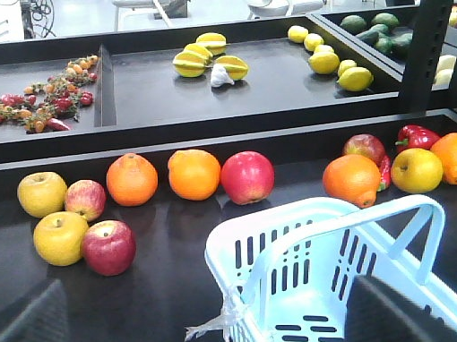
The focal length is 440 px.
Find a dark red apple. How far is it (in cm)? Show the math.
Pixel: (366, 145)
Endpoints: (347, 141), (385, 153)
Apparent size = sqrt((385 - 347)^2 + (153 - 141)^2) = 40 px
Actual size ≈ 7.3 cm
Depth = focal length * actual size / apparent size = 440 * 7.3 / 40 = 80.3 cm
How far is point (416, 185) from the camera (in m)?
0.764
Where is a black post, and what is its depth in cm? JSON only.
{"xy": [430, 27], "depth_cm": 83.3}
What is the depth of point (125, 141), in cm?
91.6
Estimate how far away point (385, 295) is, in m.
0.104
